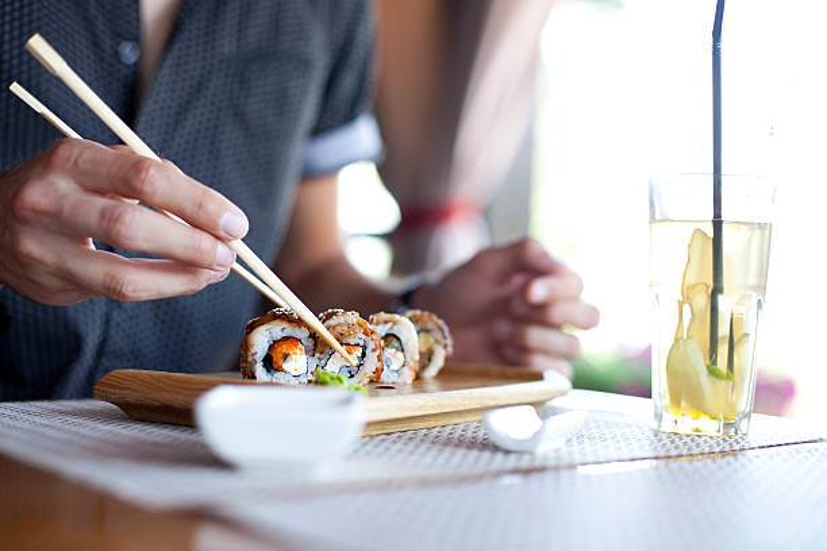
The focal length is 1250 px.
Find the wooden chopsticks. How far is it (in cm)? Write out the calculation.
Location: (145, 150)
Opposite edges: (26, 45), (356, 363)
Apparent size = √((356 - 26)² + (363 - 45)²) = 458 px
Physical size ≈ 20.3 cm
Depth = focal length × physical size / apparent size = 1250 × 20.3 / 458 = 55.4 cm
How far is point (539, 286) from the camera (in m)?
0.870
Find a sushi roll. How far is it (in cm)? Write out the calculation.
Location: (353, 345)
Opposite edges: (329, 311), (370, 380)
Apparent size = √((370 - 329)² + (380 - 311)²) = 80 px
Physical size ≈ 4.3 cm
Depth = focal length × physical size / apparent size = 1250 × 4.3 / 80 = 67.2 cm
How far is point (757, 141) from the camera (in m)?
0.631
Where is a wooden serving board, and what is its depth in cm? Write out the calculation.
Location: (383, 400)
Opposite edges: (95, 396), (569, 388)
Apparent size = √((569 - 95)² + (396 - 388)²) = 474 px
Physical size ≈ 22.9 cm
Depth = focal length × physical size / apparent size = 1250 × 22.9 / 474 = 60.4 cm
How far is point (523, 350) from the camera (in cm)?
90.3
